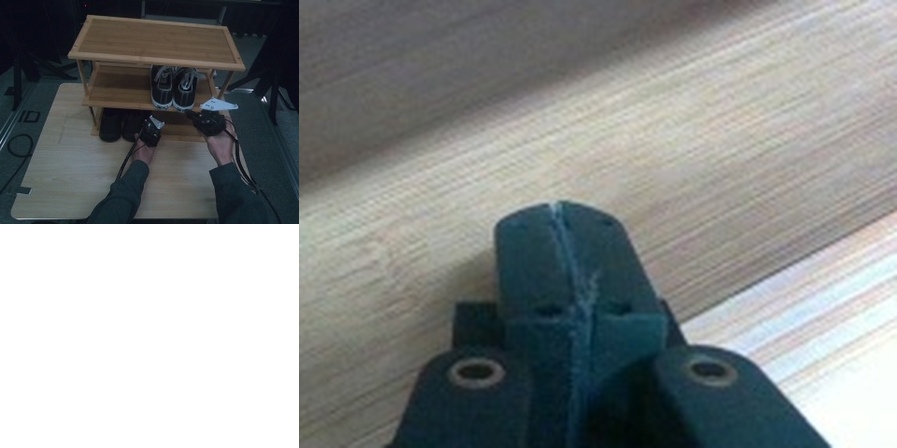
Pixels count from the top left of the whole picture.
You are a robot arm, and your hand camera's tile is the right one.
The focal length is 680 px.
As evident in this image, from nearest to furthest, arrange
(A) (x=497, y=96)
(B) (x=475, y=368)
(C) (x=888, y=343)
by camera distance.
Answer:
1. (B) (x=475, y=368)
2. (C) (x=888, y=343)
3. (A) (x=497, y=96)

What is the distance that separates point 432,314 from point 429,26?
73 millimetres

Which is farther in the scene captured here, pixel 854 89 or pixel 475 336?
pixel 854 89

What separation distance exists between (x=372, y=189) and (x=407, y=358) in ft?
0.118

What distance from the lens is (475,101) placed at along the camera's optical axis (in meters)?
0.140

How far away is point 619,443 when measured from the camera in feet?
0.266

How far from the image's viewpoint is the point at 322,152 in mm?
130

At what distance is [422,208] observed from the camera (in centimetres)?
12.4

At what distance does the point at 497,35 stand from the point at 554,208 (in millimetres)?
66

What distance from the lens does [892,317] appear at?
12.1 centimetres

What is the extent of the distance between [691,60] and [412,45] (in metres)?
0.061

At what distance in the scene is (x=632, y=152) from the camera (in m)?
0.135

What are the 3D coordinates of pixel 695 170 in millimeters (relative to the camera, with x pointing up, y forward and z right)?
(10, 134, 18)

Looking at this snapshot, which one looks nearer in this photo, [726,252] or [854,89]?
[726,252]

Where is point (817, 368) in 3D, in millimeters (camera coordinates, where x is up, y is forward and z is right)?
(-23, 114, 34)

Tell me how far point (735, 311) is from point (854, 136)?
0.047 metres

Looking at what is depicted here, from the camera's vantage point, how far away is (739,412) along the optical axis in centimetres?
6.7

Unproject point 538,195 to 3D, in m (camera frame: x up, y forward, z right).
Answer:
(0.005, 0.128, -0.012)

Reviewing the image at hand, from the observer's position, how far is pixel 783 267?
0.124 metres

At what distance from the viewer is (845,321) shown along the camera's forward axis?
0.119 metres

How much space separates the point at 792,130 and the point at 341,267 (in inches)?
3.56

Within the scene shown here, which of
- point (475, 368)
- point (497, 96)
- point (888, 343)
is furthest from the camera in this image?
point (497, 96)
